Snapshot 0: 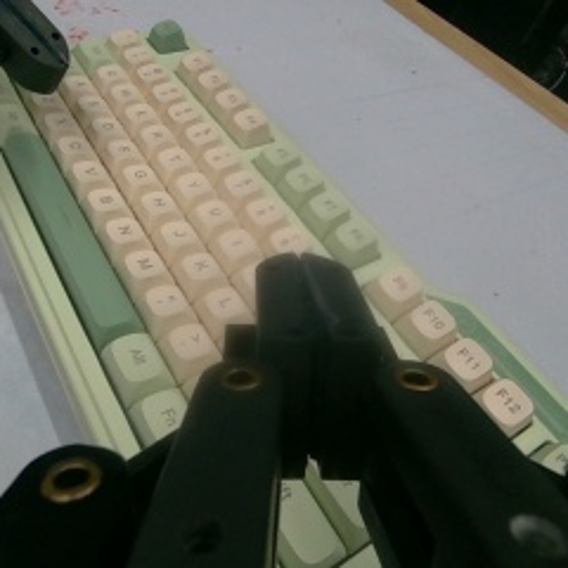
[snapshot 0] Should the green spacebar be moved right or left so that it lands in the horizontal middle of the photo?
Right
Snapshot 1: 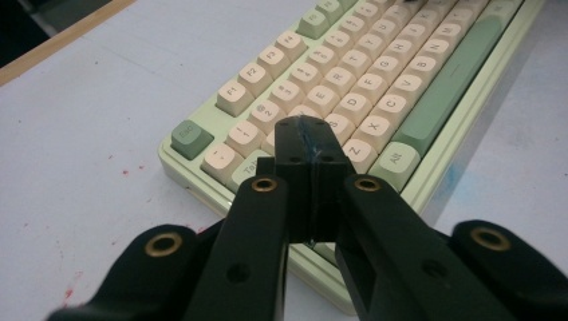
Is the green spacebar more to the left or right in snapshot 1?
Right
